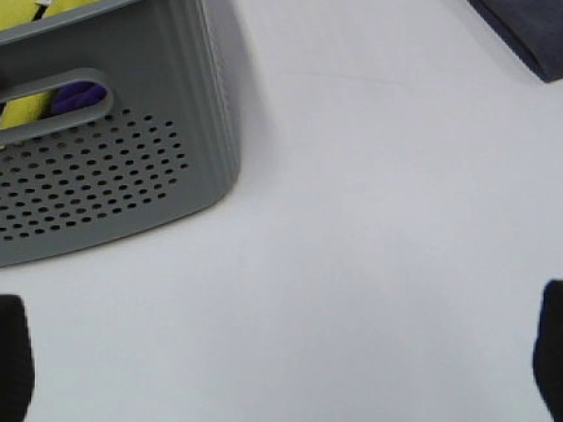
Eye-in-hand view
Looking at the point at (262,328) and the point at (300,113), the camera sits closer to the point at (262,328).
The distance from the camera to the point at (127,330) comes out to 0.403 meters.
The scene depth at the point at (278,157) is 0.472 meters.
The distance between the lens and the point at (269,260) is 0.420 meters.
